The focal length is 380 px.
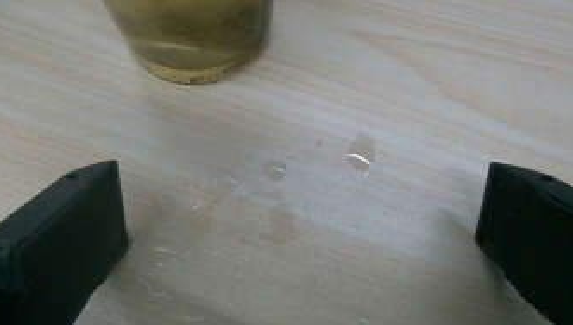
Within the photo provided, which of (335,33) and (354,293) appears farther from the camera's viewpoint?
(335,33)

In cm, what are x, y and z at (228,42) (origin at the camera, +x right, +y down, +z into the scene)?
(-1.7, -3.5, 10.9)

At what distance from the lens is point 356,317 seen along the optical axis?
0.305 feet

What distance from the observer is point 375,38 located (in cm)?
13.4

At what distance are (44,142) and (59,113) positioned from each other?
0.036 ft

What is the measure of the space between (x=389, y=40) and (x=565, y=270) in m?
0.09

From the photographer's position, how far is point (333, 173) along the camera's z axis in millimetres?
110

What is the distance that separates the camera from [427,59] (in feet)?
0.43

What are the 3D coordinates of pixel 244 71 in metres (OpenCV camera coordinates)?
(-0.014, -0.030, 0.124)

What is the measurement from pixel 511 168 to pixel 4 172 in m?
0.13

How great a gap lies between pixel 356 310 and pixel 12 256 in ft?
0.24

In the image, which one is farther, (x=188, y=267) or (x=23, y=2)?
(x=23, y=2)

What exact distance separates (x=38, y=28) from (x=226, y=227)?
103mm

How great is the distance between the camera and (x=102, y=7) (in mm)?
134

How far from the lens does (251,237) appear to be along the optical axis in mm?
100

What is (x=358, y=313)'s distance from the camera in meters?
0.09

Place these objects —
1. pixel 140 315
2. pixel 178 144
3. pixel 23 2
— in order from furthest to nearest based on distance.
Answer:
pixel 23 2, pixel 178 144, pixel 140 315

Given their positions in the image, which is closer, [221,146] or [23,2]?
[221,146]

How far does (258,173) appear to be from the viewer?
10.8cm

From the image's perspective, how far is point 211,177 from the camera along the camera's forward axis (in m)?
0.11

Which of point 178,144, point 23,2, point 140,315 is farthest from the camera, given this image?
point 23,2

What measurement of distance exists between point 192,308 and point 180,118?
56mm

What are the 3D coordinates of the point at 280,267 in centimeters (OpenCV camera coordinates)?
(-0.2, 2.7, 9.7)
